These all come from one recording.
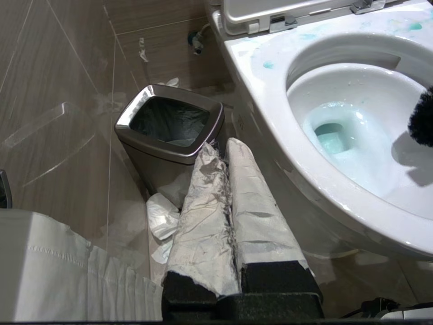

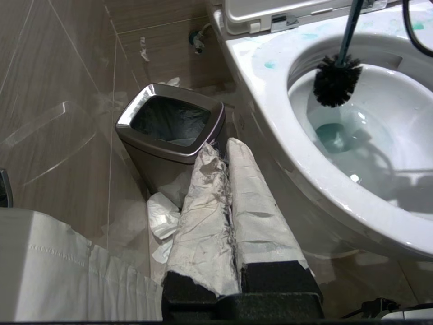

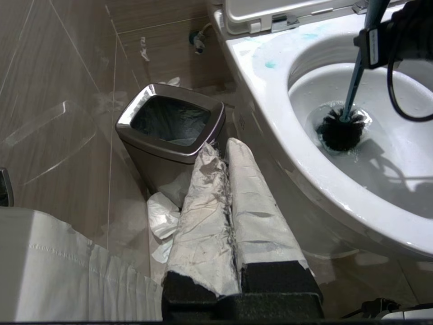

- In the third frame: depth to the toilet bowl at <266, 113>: 0.48 m.
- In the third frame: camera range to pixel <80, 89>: 0.51 m.
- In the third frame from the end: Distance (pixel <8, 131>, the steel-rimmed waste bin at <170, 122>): 0.47 m.
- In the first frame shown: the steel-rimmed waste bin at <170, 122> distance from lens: 0.75 m.
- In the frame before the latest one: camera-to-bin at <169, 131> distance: 0.77 m.
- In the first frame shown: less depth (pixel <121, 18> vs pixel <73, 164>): Pixel <73, 164>.
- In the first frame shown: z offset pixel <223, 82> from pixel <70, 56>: 0.61 m.
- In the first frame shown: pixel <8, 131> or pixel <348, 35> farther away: Pixel <348, 35>.
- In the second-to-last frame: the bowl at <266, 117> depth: 0.47 m.
